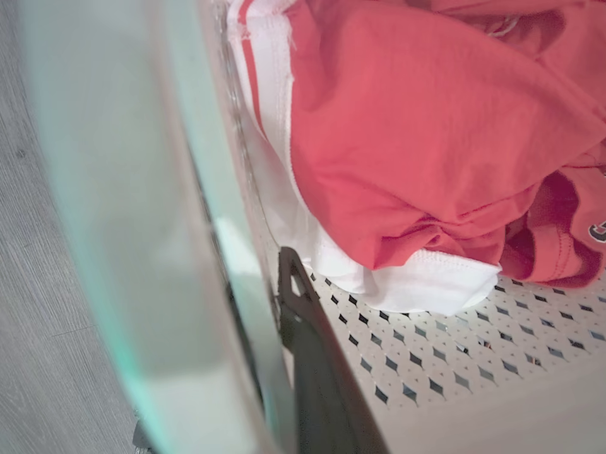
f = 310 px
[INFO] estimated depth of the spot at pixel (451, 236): 15.7 centimetres
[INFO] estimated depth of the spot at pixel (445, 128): 12.1 centimetres
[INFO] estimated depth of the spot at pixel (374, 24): 10.3 centimetres
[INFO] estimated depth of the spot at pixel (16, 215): 34.4 centimetres
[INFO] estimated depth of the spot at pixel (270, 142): 10.3 centimetres
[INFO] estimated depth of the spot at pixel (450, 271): 15.8 centimetres
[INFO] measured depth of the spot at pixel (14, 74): 30.3 centimetres
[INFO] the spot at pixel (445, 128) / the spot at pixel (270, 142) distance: 6.8 centimetres
